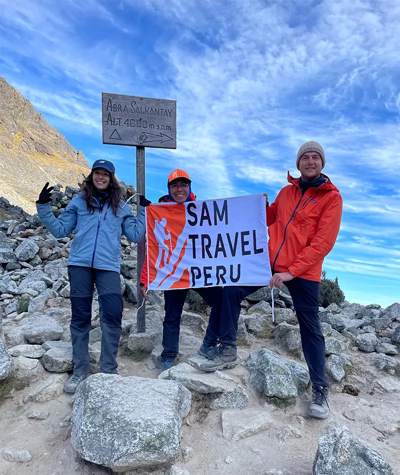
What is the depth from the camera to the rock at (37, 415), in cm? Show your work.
Edges: (27, 414), (48, 415)
Actual span across the line of sight ≈ 27.6 cm
Apparent span = √((48 − 27)² + (415 − 414)²) = 21 px
Focal length ≈ 350 px
Distance from the camera = focal length × actual span ÷ apparent span = 350 × 27.6 ÷ 21 = 460.0 cm
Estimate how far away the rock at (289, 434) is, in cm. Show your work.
Edges: (276, 434), (301, 434)
Actual span across the line of sight ≈ 30.1 cm
Apparent span = 301 − 276 = 25 px
Distance from the camera = focal length × actual span ÷ apparent span = 350 × 30.1 ÷ 25 = 421.4 cm
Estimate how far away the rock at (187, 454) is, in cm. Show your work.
Edges: (188, 446), (184, 462)
Actual span across the line of sight ≈ 17.9 cm
Apparent span = √((188 − 184)² + (462 − 446)²) = 16 px
Distance from the camera = focal length × actual span ÷ apparent span = 350 × 17.9 ÷ 16 = 391.6 cm
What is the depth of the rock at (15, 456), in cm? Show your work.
Edges: (2, 455), (31, 457)
Actual span across the line of sight ≈ 32.0 cm
Apparent span = √((31 − 2)² + (457 − 455)²) = 29 px
Distance from the camera = focal length × actual span ÷ apparent span = 350 × 32.0 ÷ 29 = 386.2 cm
